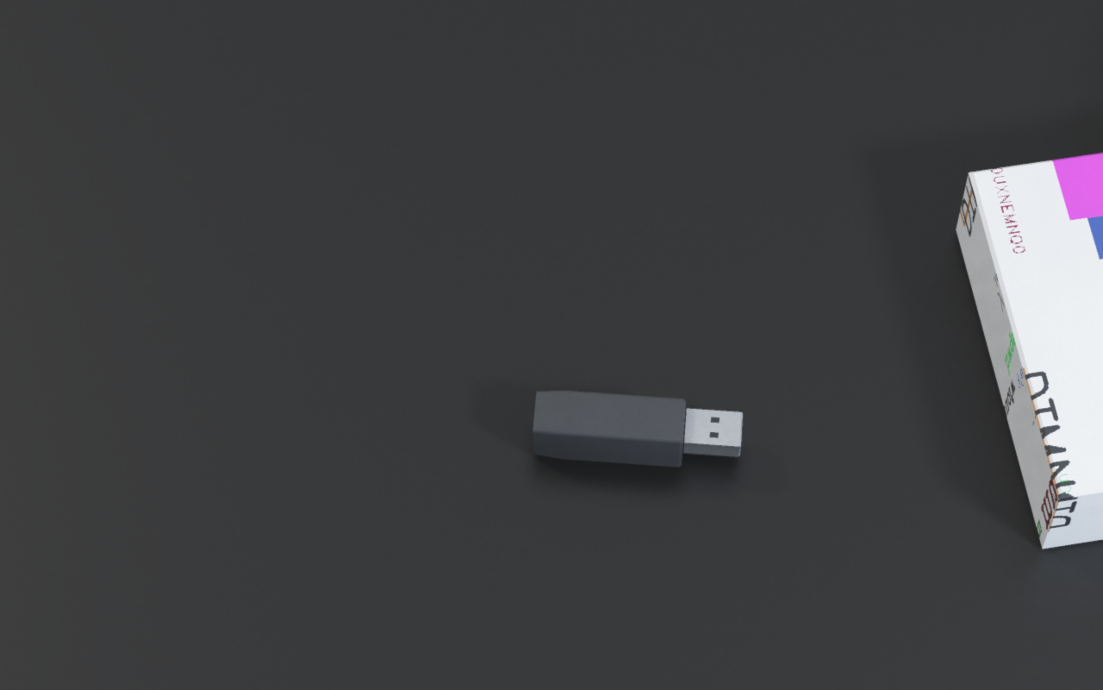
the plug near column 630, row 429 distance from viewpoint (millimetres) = 634
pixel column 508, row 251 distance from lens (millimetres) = 669
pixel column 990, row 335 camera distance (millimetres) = 652
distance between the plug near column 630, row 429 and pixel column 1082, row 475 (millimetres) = 93
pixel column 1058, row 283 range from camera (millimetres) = 636
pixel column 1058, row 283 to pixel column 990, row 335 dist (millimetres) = 23
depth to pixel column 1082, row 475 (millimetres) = 614
